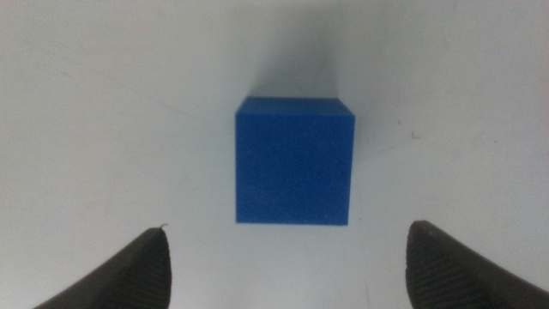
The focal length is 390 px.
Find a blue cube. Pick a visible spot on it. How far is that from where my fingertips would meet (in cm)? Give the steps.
Where the fingertips would meet: pixel (287, 255), depth ≈ 11.9 cm
Blue cube: pixel (294, 131), depth ≈ 15.7 cm
Forward = object depth - fingertip depth = 15.7 - 11.9 = 3.8 cm
Right of the fingertips ≈ 0.4 cm
Down from the fingertips ≈ -4.0 cm
Straight-line distance = √(forward² + right² + down²) = √(3.8² + 0.4² + (-4.0)²) = 5.5 cm
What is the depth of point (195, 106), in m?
0.20
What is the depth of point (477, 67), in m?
0.20
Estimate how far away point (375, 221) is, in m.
0.22
